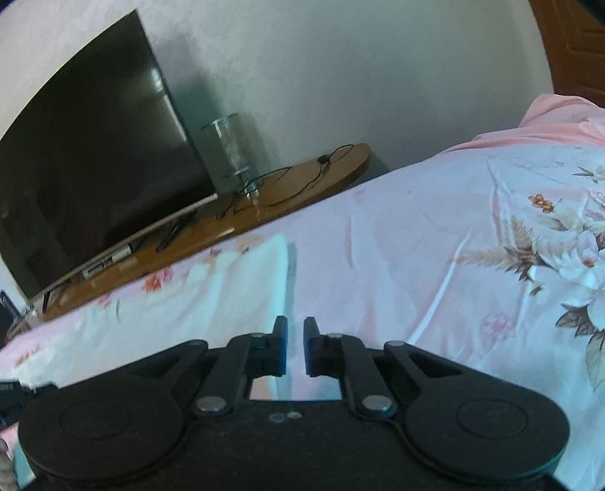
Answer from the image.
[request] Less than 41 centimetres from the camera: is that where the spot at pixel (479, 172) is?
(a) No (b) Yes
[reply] (b)
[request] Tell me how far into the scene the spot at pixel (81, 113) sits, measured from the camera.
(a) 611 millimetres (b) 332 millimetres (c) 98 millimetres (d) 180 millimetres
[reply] (a)
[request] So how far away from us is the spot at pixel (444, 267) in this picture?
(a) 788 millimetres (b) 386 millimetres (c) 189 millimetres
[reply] (c)
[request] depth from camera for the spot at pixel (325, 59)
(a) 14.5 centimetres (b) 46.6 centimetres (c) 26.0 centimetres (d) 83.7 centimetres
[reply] (d)
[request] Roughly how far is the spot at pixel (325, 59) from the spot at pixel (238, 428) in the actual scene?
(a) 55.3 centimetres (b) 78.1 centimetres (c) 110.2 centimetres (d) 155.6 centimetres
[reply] (c)
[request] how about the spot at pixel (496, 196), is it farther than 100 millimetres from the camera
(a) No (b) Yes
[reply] (b)
